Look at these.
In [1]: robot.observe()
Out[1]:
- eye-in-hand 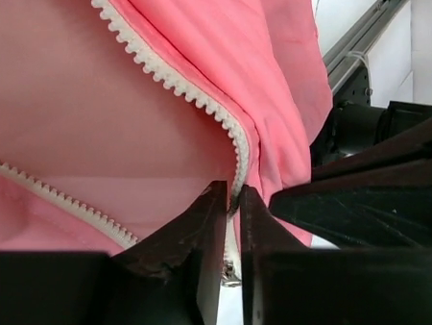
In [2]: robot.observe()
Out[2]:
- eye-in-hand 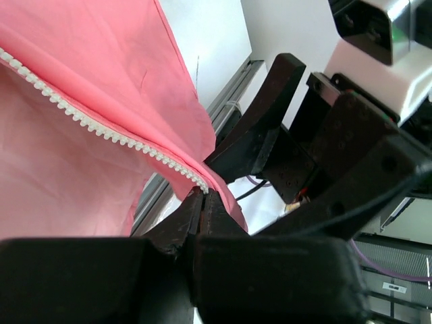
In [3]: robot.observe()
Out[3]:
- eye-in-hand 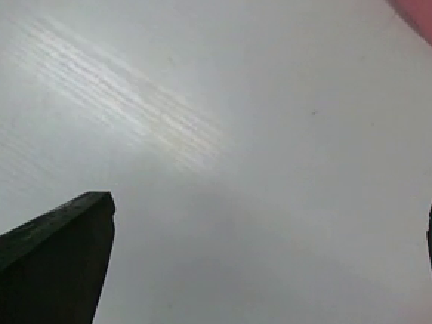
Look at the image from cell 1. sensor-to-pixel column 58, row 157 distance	199 mm.
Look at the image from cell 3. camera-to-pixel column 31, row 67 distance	437 mm.
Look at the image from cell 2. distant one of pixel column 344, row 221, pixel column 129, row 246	Pixel column 344, row 221.
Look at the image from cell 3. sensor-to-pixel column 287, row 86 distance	455 mm.
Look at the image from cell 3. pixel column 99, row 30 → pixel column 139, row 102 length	61 mm.
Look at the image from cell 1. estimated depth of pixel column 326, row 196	155 mm.
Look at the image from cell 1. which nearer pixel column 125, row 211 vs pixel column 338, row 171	Pixel column 338, row 171.
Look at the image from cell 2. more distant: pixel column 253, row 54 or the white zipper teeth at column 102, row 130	Pixel column 253, row 54.
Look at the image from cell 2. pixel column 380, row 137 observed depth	138 mm.
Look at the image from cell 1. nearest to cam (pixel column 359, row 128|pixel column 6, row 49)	Pixel column 6, row 49.
